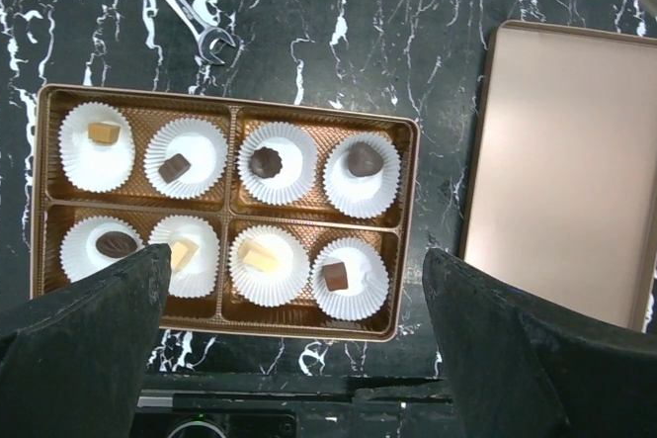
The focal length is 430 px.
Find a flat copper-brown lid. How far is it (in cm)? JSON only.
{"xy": [572, 161], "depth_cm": 42.9}
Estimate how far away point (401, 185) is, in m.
0.385
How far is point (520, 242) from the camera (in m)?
0.435
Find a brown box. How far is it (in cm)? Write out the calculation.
Pixel: (43, 196)
Edges: (34, 200), (408, 230)
Size in the image = sqrt((408 - 34)**2 + (230 - 200)**2) = 375 px
Physical size ~ 32.2 cm
Distance = focal length * physical size / size in the image = 430 * 32.2 / 375 = 36.9 cm
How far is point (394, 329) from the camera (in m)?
0.377
